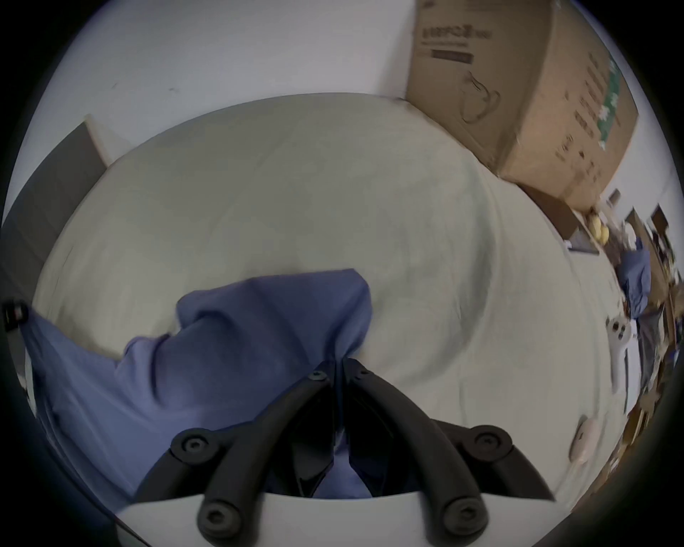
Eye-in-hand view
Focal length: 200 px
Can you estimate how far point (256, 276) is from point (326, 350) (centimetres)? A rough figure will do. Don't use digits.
eight centimetres
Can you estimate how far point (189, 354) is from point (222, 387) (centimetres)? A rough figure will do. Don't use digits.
three centimetres
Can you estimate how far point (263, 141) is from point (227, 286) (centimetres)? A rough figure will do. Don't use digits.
twenty-eight centimetres
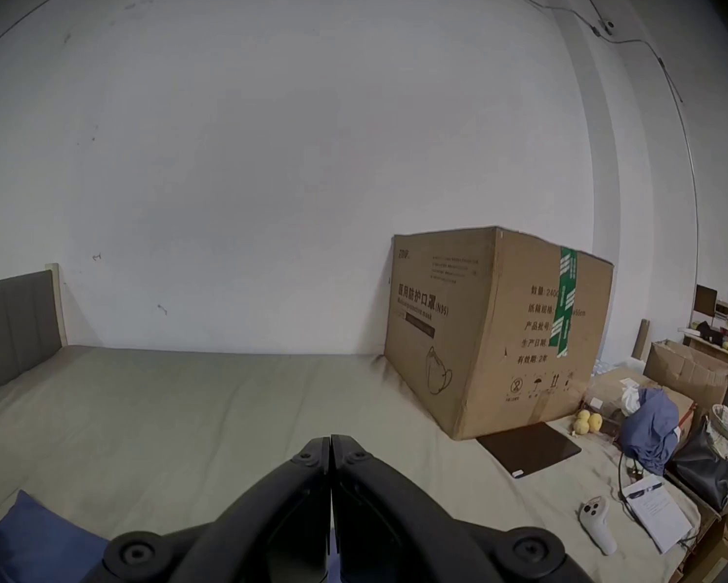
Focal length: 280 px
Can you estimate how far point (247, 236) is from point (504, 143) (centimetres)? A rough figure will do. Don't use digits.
one hundred twenty-seven centimetres
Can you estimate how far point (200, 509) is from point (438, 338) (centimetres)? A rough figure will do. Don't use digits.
sixty-seven centimetres
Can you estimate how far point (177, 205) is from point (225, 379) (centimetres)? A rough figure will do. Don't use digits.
sixty-eight centimetres
